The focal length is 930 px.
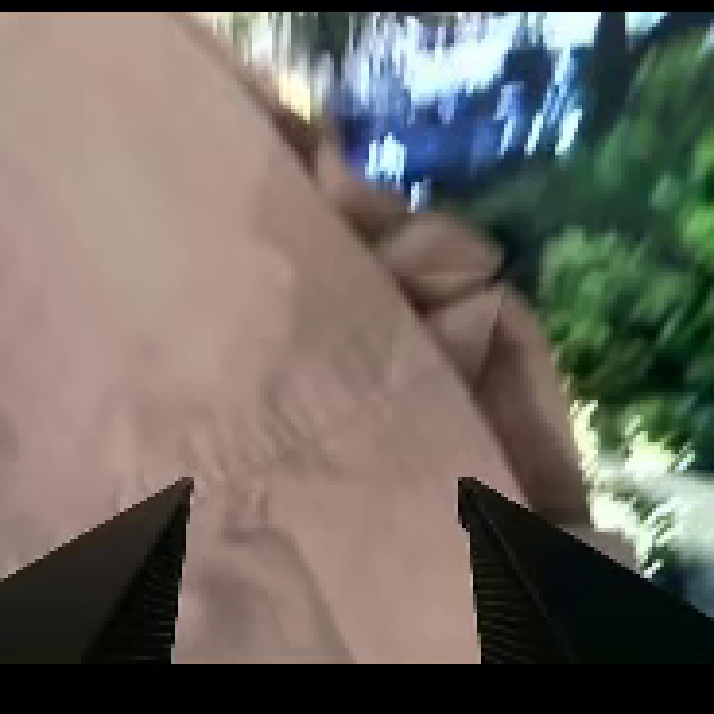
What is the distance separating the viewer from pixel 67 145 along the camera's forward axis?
0.240 metres

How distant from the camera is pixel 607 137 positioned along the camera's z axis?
0.689 feet

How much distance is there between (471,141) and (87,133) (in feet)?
0.322

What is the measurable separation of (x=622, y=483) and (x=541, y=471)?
1.9 cm

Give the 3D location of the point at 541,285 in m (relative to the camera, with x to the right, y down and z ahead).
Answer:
(0.044, -0.017, 0.225)

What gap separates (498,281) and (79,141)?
11.3 centimetres

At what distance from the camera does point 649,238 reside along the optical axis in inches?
8.35

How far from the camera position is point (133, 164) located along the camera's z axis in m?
0.235

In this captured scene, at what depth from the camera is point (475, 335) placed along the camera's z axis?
0.729ft

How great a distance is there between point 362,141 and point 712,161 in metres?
0.081

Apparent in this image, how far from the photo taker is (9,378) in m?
0.271

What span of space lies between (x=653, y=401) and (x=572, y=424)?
0.019 meters

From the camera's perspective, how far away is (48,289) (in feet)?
0.840

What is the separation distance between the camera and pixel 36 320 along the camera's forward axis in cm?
26.1

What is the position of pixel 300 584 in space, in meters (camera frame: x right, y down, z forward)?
(-0.016, 0.064, 0.263)

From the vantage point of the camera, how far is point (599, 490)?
233 mm

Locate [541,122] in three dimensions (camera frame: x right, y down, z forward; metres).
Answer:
(0.042, -0.053, 0.215)

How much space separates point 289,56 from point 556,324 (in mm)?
94
